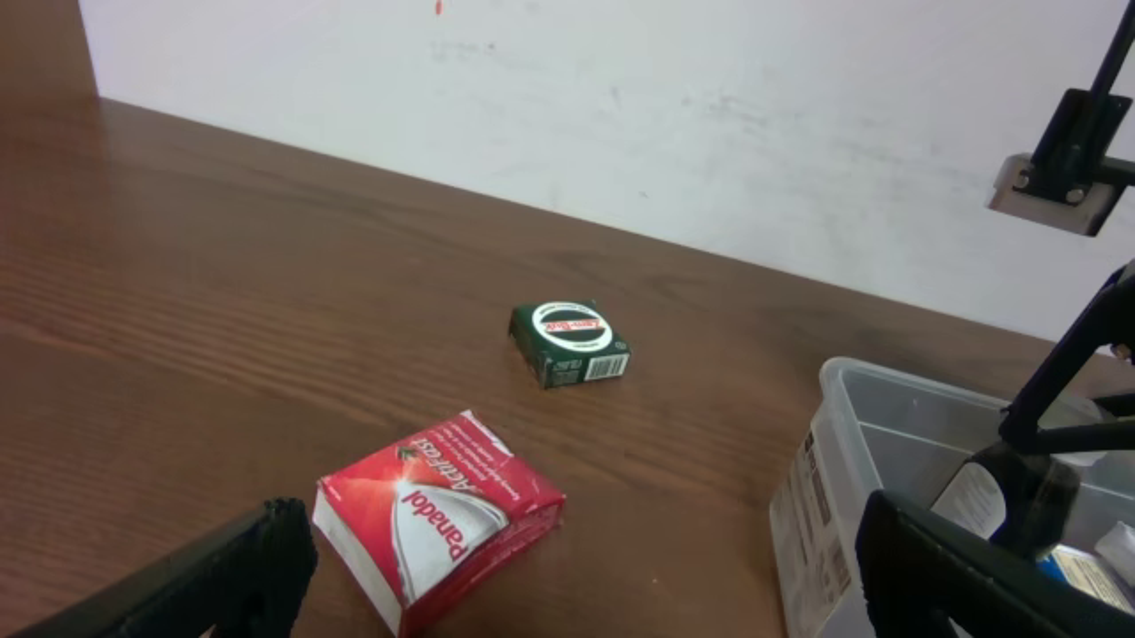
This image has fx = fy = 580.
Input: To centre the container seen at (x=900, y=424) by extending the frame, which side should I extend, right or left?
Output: right
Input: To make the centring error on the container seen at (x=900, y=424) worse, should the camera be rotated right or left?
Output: left
